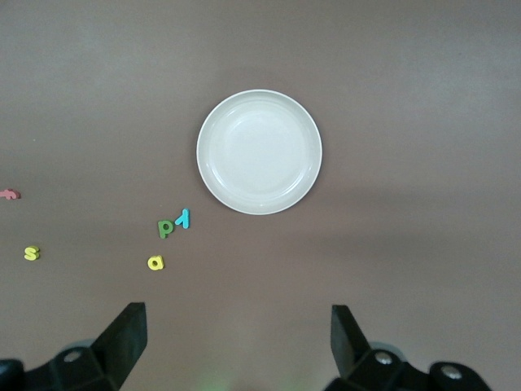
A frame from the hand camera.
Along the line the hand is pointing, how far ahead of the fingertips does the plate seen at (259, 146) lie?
36.6 centimetres forward.
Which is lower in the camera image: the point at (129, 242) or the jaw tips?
The jaw tips.
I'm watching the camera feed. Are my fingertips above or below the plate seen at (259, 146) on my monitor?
Below.
